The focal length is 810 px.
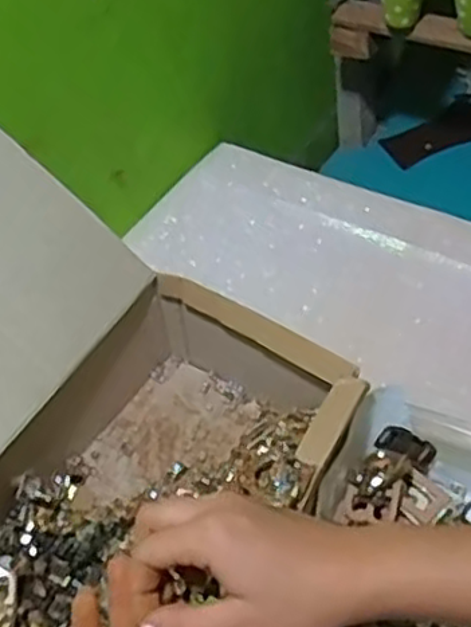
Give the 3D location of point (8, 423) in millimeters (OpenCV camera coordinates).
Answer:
(-157, 75, 580)

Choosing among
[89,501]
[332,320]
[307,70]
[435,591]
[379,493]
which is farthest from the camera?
[307,70]

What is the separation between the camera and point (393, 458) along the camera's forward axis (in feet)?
1.94

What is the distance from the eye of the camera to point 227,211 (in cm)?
85.3

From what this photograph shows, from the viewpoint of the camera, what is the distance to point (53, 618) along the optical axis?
0.56 meters

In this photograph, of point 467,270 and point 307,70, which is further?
point 307,70

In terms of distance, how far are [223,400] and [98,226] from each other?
0.18 meters

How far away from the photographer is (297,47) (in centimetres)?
103.4

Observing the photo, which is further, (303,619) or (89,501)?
(89,501)

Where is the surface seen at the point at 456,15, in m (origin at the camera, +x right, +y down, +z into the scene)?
(0.240, -0.321, 0.833)

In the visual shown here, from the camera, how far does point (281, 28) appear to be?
98.0 cm

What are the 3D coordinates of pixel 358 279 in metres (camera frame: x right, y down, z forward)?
(0.116, -0.032, 0.751)

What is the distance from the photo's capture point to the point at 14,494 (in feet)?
1.99

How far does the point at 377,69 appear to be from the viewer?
46.99 inches

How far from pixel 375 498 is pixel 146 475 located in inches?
7.40

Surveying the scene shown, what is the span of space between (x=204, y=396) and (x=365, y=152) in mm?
539

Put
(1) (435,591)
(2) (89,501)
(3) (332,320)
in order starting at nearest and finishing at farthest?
1. (1) (435,591)
2. (2) (89,501)
3. (3) (332,320)

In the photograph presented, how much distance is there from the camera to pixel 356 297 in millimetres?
738

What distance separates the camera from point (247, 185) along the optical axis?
869 millimetres

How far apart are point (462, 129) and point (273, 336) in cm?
65.5

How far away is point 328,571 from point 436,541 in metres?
0.05

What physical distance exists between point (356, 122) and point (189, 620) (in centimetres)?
84.2
